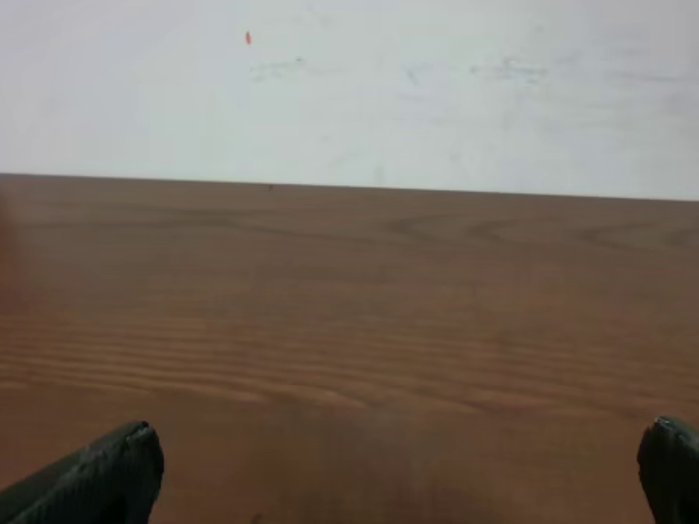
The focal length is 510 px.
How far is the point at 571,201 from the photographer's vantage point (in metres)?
0.576

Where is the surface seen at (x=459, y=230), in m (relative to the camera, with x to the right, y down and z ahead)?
(0.116, -0.033, 0.522)

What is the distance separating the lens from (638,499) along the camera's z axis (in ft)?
0.834

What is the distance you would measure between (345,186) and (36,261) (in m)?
0.324

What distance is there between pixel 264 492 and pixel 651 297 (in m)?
0.346

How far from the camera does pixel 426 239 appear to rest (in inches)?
20.00

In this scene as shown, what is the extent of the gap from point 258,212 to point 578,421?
0.393 meters

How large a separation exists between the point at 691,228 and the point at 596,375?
290 mm

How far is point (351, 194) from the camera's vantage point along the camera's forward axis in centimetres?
60.7

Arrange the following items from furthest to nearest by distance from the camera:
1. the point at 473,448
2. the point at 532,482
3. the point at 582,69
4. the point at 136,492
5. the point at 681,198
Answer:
the point at 681,198, the point at 582,69, the point at 473,448, the point at 532,482, the point at 136,492

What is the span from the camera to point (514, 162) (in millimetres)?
581

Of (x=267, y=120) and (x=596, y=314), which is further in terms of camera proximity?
(x=267, y=120)

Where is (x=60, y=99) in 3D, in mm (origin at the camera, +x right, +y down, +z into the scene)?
(-335, -190, 627)

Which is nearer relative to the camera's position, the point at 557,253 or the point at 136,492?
the point at 136,492

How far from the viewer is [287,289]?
441 millimetres

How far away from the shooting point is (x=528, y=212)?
55.5 centimetres

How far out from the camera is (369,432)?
0.304 metres

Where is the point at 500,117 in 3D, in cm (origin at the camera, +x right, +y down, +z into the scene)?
(17.0, -16.2, 55.6)

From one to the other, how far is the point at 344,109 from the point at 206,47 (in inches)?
6.33

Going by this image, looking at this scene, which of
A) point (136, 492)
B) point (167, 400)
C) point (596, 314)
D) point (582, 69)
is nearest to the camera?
point (136, 492)

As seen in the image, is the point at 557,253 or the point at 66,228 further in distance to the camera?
the point at 66,228

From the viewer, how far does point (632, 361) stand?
0.345m

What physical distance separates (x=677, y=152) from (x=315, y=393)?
1.630ft
